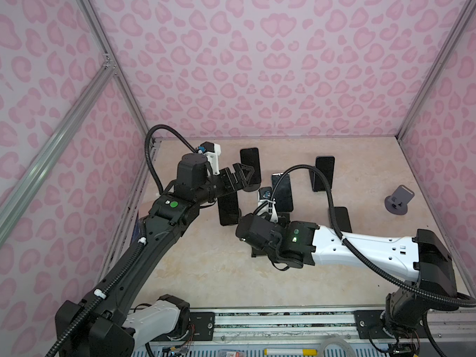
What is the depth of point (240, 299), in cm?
80.5
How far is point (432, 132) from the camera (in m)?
1.065
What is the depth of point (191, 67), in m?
0.986
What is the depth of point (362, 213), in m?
0.984
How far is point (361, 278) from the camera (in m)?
0.840
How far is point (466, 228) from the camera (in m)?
0.903
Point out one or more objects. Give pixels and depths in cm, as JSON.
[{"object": "grey round stand", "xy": [397, 203], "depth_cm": 95.7}, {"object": "left black phone", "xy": [228, 206], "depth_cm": 90.9}, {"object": "back centre black phone", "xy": [250, 156], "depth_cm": 97.2}]
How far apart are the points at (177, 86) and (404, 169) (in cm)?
101.8
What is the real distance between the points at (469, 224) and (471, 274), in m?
0.167
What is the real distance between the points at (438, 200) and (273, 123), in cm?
74.5
